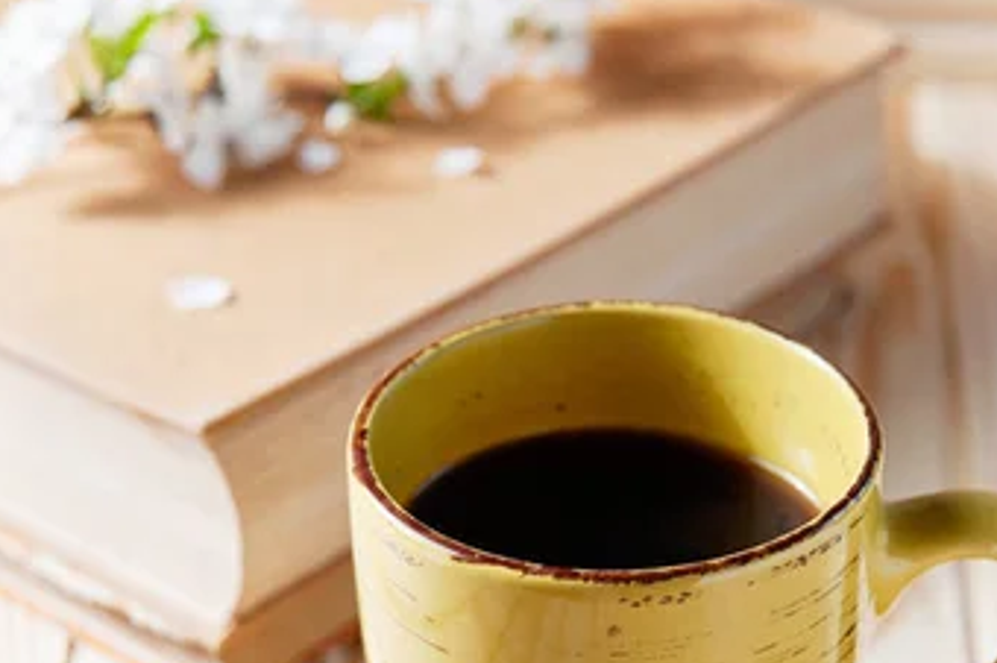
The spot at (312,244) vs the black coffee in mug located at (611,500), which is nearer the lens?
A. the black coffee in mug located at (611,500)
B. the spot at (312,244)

A. the black coffee in mug located at (611,500)

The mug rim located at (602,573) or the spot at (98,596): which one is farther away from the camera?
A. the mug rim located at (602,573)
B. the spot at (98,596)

B. the spot at (98,596)

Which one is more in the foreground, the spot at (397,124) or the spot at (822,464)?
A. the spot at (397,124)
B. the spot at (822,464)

B. the spot at (822,464)

